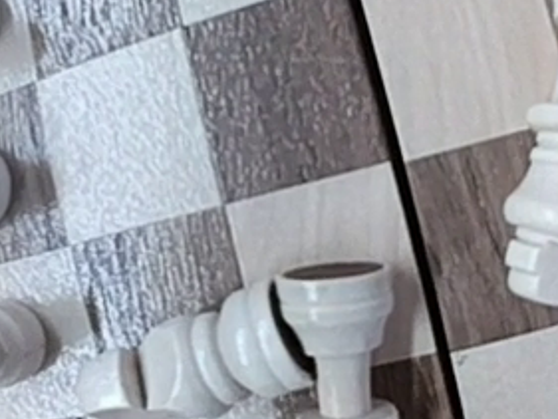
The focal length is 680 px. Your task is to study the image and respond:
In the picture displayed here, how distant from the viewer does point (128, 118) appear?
0.367 feet

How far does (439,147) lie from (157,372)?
0.05m

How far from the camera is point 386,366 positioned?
103 mm

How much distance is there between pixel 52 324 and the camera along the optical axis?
0.383 feet

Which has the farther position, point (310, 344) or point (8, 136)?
point (8, 136)

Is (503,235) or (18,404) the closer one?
(503,235)

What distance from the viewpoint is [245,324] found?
0.09 meters

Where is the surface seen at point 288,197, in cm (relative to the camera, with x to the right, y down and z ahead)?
(0.2, -0.2, 10.6)

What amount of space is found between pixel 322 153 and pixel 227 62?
2.2 centimetres

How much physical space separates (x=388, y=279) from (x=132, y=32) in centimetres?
6.0

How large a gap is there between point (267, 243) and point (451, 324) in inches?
1.25

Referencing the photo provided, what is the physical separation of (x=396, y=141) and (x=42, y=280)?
6.7cm

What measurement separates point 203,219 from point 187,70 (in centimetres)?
2.5

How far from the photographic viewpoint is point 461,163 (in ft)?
0.33

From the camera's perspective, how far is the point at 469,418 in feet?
0.33

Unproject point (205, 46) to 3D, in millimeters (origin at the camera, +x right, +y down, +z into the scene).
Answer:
(-12, -27, 108)

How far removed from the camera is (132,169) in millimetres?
112

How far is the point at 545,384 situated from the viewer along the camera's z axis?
9.8 cm

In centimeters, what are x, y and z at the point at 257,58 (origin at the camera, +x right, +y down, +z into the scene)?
(-0.4, -2.4, 10.7)

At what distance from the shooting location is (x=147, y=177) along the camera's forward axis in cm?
11.1
